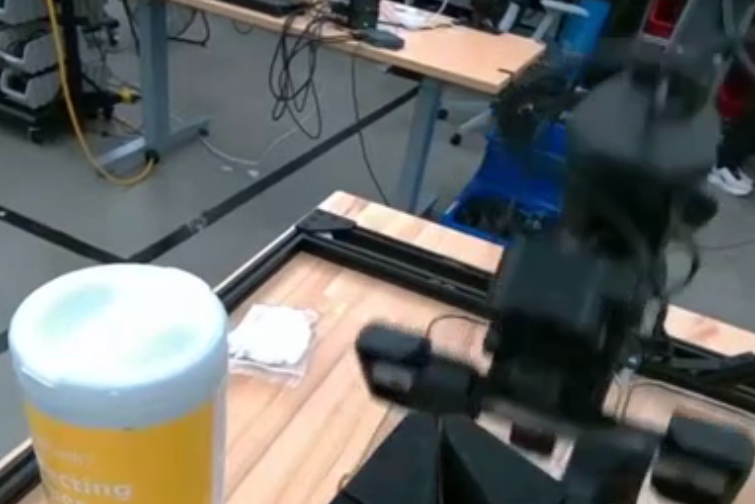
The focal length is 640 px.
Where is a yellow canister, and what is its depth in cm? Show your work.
Position in the image: (119, 329)
Opposite edges: (26, 415), (224, 415)
Apparent span = 224 − 26 = 198 px
Physical span ≈ 9.6 cm
Distance from the camera = focal length × physical span / apparent span = 640 × 9.6 / 198 = 31.0 cm
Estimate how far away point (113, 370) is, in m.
0.300
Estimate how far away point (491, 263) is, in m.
0.857
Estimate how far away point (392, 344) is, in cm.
31.6
